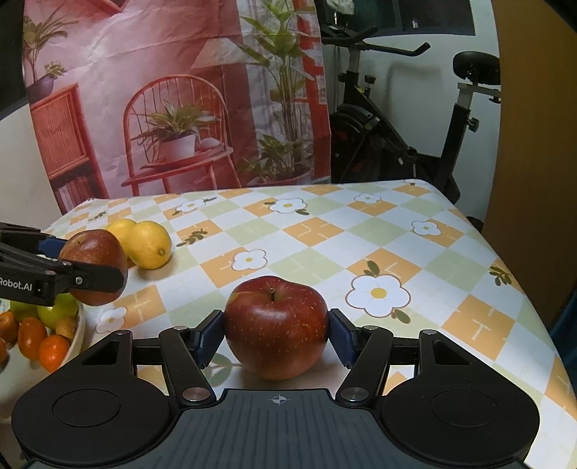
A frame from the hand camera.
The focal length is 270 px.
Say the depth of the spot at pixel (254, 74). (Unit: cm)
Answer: About 92.9 centimeters
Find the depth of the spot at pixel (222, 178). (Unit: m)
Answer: About 1.083 meters
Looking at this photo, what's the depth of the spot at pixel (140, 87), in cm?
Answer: About 74.2 centimeters
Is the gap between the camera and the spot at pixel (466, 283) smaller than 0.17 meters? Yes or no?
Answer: No
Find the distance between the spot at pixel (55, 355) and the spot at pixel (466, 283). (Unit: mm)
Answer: About 381 millimeters
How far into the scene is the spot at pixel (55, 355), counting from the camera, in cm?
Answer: About 16.1 centimeters
